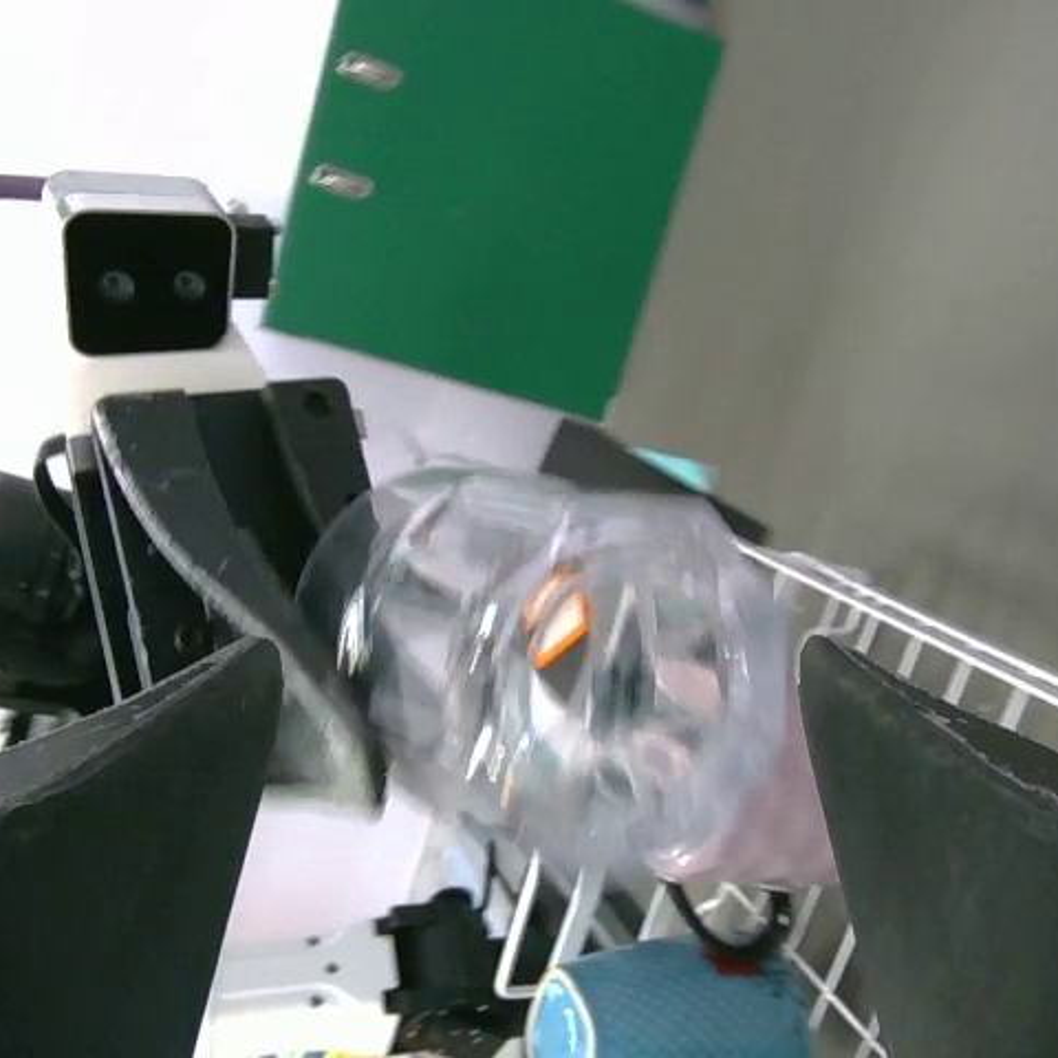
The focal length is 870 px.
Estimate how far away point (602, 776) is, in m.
0.137
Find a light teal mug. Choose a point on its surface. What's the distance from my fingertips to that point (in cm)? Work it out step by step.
Where the fingertips would meet: at (540, 653), depth ≈ 14.9 cm
Light teal mug: at (653, 997), depth ≈ 35.9 cm
Forward = object depth − fingertip depth = 35.9 − 14.9 = 21.0 cm
Right of the fingertips ≈ 4.2 cm
Down from the fingertips ≈ 17.3 cm
Distance = √(forward² + right² + down²) = √(21.0² + 4.2² + 17.3²) = 27.5 cm
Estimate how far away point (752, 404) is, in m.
0.560
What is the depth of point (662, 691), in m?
0.141
